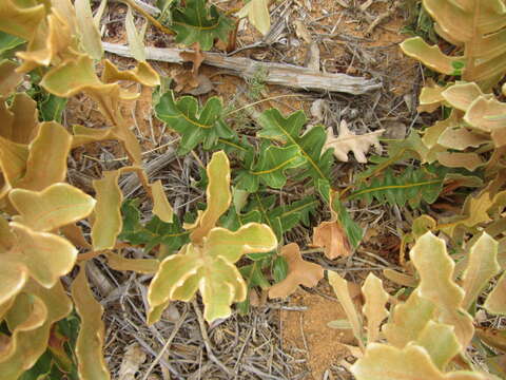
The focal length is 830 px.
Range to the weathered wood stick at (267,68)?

1124 millimetres.

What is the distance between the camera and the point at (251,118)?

1109 millimetres.

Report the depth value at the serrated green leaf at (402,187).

1045 millimetres.

